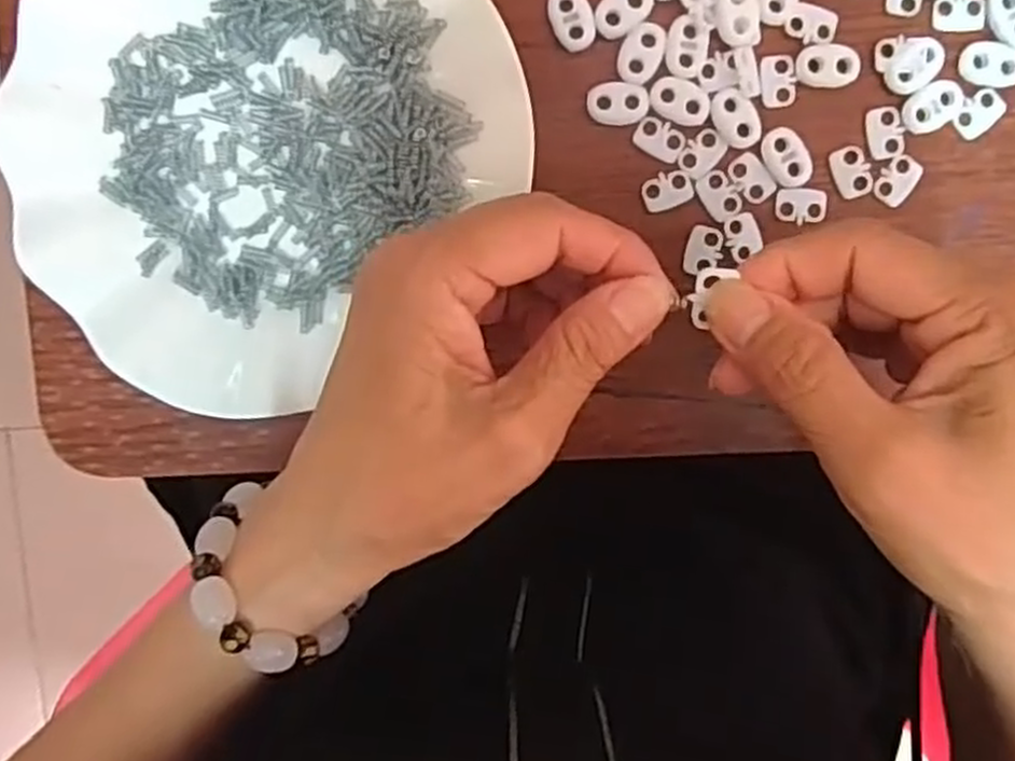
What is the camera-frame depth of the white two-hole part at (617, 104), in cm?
30.8
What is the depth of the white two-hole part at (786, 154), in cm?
31.0
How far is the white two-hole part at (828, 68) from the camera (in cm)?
30.6
